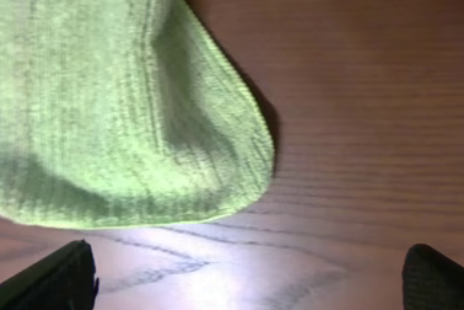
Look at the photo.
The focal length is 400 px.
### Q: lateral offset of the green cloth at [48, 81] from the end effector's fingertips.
left: 122 millimeters

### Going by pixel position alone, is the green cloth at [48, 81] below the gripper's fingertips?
no

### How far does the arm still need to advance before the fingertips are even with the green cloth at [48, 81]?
161 millimeters

